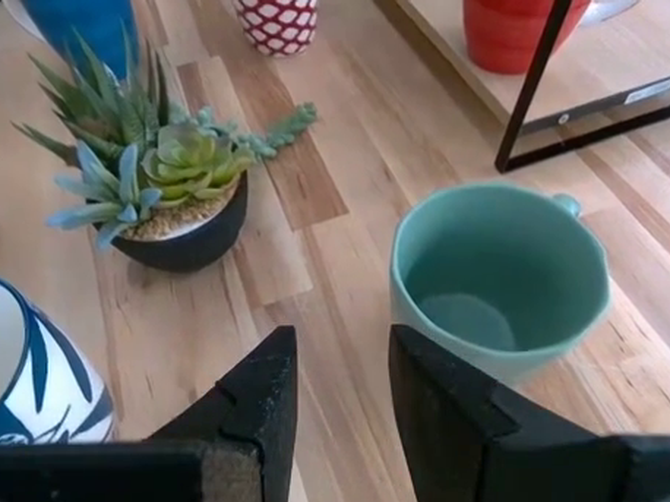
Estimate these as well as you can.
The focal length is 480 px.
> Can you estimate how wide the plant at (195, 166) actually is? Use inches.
2.4in
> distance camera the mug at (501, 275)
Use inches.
10.3in
